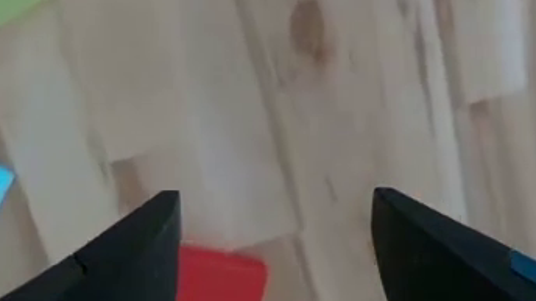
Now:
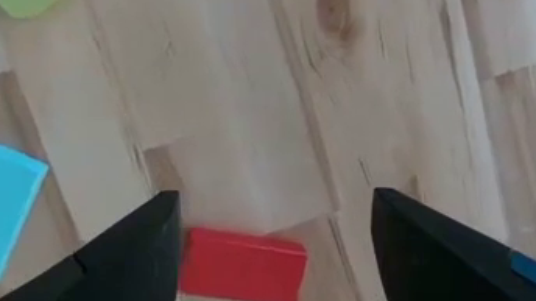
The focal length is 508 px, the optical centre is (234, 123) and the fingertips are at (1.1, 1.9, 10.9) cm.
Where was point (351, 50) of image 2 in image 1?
[323, 72]
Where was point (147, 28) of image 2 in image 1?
[116, 42]
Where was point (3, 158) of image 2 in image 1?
out of view
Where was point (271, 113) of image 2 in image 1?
[239, 131]
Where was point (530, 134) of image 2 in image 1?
[501, 163]
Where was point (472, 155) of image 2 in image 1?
[441, 182]
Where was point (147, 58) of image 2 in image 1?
[115, 71]
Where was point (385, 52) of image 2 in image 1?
[357, 75]
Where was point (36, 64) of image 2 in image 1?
[3, 73]
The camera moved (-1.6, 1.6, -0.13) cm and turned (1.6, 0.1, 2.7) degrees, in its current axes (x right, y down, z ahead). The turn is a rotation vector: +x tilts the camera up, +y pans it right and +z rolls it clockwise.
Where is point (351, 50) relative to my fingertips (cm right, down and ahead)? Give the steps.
Match in image 1: (323, 72)
Lens distortion: small
Without the rotation = (323, 72) rotated by (-1.6, -0.1, -2.7) degrees = (320, 82)
Disparity in y = 82 - 50 = 32 px
Pixels from centre = 82 - 123 = -41 px
Depth = (focal length * move down - pixels from centre * move ahead) / disparity = (508 * 1.6 - (-41) * (-0.13)) / 32 = (812.8 - 5.33) / 32 = 807.47 / 32 = 25.2 cm
Right of the camera = (x - centre x) * depth / focal length = (351 - 234) * 25.2 / 508 = 5.8 cm
Down from the camera = (y - centre y) * depth / focal length = (50 - 123) * 25.2 / 508 = -3.6 cm
Offset = (right, down, depth) - fingertips = (5.8, -3.6, 25.2) - (1.1, 1.9, 10.9) = (4.7, -5.5, 14.3) cm
If I closed now, would that point be between the fingertips? no
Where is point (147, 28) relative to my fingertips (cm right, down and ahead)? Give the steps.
Match in image 1: (116, 42)
Lens distortion: small
Without the rotation = (116, 42) rotated by (-1.6, -0.1, -2.7) degrees = (112, 62)
Disparity in x = 112 - 147 = -35 px
Pixels from centre = 112 - 234 = -122 px
Depth = (focal length * move right - pixels from centre * move ahead) / disparity = (508 * (-1.6) - (-122) * (-0.13)) / (-35) = (-812.8 - 15.86) / (-35) = -828.66 / (-35) = 23.7 cm
Right of the camera = (x - centre x) * depth / focal length = (147 - 234) * 23.7 / 508 = -4.1 cm
Down from the camera = (y - centre y) * depth / focal length = (28 - 123) * 23.7 / 508 = -4.4 cm
Offset = (right, down, depth) - fingertips = (-4.1, -4.4, 23.7) - (1.1, 1.9, 10.9) = (-5.2, -6.3, 12.8) cm
If I closed now, would that point be between the fingertips? no
